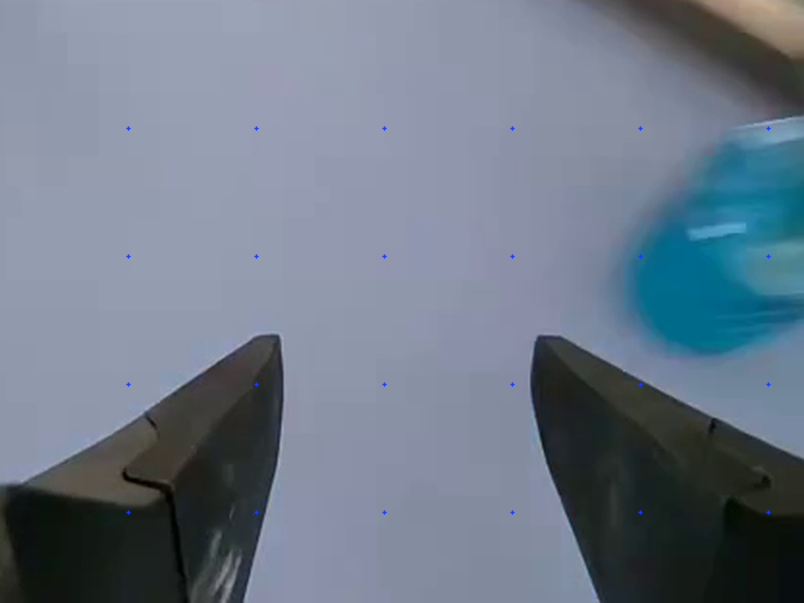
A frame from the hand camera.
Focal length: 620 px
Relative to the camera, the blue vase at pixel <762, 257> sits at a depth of 7.4 inches.
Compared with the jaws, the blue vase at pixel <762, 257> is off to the right.
